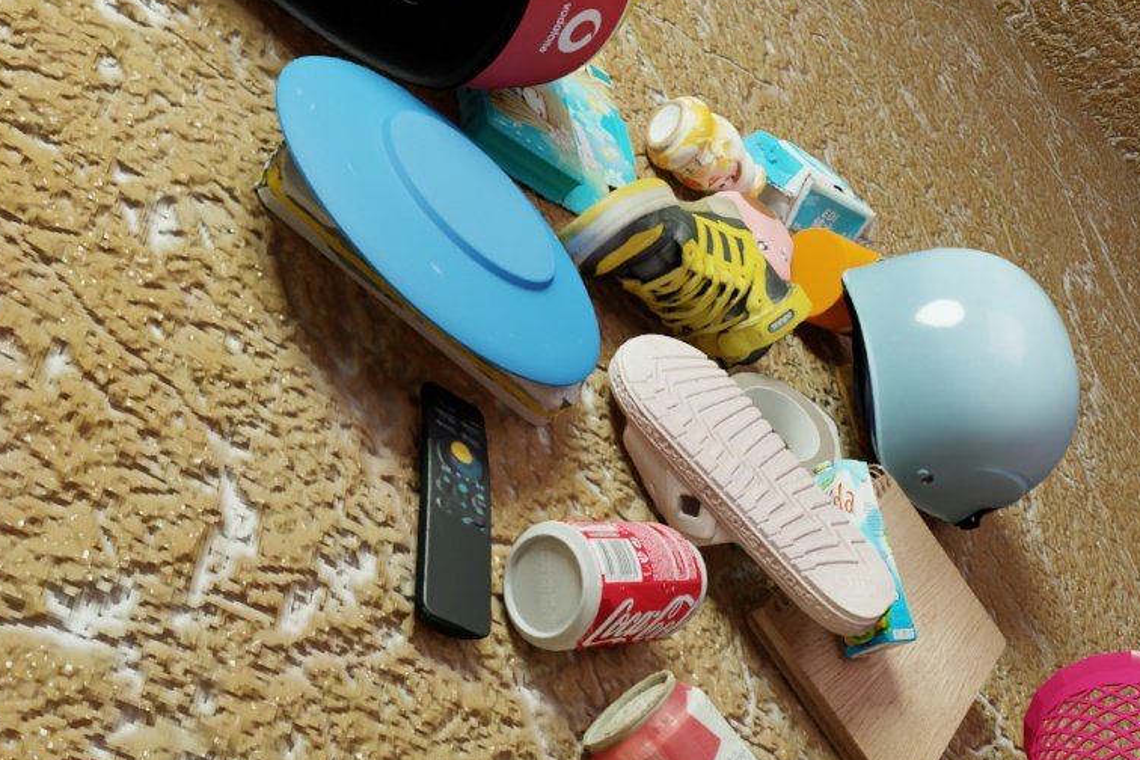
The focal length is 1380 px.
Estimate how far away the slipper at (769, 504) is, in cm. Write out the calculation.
Edges: (622, 343), (865, 632)
Physical size across the line of sight ≈ 23.5 cm
Size in pixels = sqrt((865 - 622)^2 + (632 - 343)^2) = 378 px
Distance from the camera = focal length * physical size / size in pixels = 1380 * 23.5 / 378 = 85.8 cm
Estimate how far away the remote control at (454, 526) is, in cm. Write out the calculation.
Edges: (455, 394), (449, 635)
Physical size across the line of sight ≈ 12.0 cm
Size in pixels = sqrt((455 - 449)^2 + (635 - 394)^2) = 241 px
Distance from the camera = focal length * physical size / size in pixels = 1380 * 12.0 / 241 = 68.7 cm
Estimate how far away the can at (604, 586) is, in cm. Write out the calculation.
Edges: (503, 586), (706, 586)
Physical size across the line of sight ≈ 10.5 cm
Size in pixels = 706 - 503 = 203 px
Distance from the camera = focal length * physical size / size in pixels = 1380 * 10.5 / 203 = 71.4 cm
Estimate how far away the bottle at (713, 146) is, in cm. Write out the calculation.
Edges: (652, 115), (759, 193)
Physical size across the line of sight ≈ 10.9 cm
Size in pixels = sqrt((759 - 652)^2 + (193 - 115)^2) = 132 px
Distance from the camera = focal length * physical size / size in pixels = 1380 * 10.9 / 132 = 114.0 cm
